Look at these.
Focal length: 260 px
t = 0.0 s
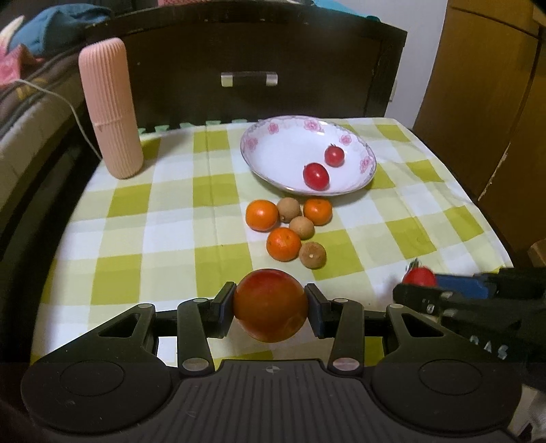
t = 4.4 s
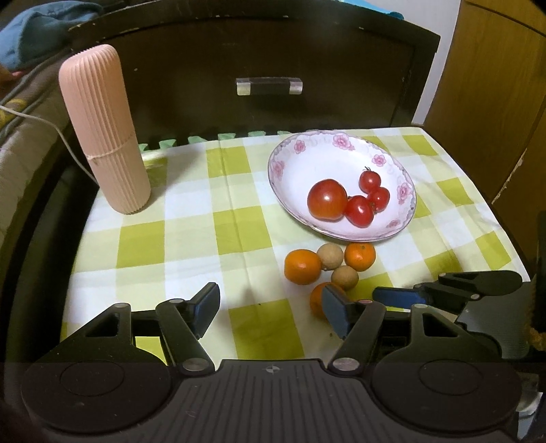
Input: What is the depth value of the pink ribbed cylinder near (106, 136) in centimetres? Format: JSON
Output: {"value_cm": 18}
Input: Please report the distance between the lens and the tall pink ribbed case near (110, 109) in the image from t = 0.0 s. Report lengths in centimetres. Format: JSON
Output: {"value_cm": 22}
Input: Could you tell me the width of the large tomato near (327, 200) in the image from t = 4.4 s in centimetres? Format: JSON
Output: {"value_cm": 4}
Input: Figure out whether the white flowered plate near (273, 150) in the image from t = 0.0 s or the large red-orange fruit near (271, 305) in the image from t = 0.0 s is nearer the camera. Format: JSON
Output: {"value": "large red-orange fruit"}
